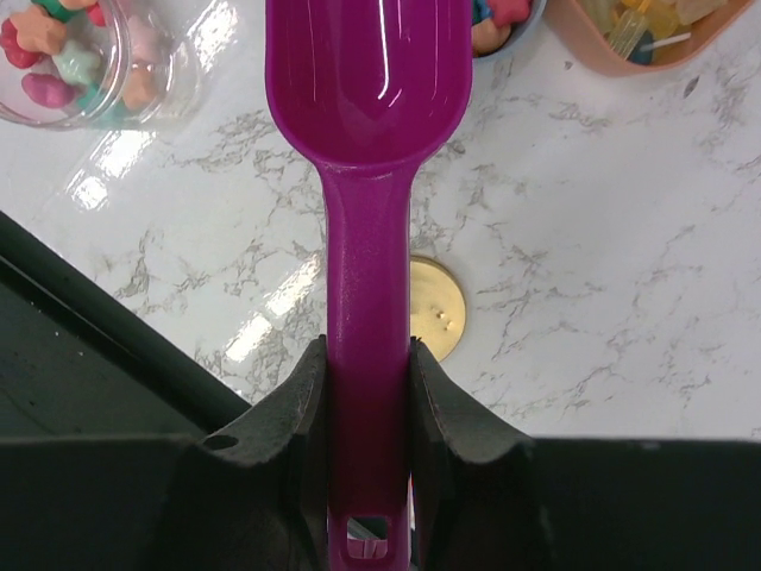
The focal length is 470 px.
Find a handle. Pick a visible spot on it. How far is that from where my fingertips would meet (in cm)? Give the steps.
Where the fingertips would meet: at (372, 351), depth ≈ 14.9 cm
Handle: at (365, 202), depth ≈ 12.0 cm
Forward = object depth - fingertip depth = 12.0 - 14.9 = -2.9 cm
Right of the fingertips ≈ -0.1 cm
Down from the fingertips ≈ -4.2 cm
Straight-line distance = √(forward² + right² + down²) = √((-2.9)² + (-0.1)² + (-4.2)²) = 5.1 cm
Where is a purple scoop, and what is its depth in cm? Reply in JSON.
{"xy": [369, 76], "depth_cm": 12.6}
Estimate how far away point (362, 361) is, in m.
0.120
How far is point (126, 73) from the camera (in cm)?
24.3
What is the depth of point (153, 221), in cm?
29.7
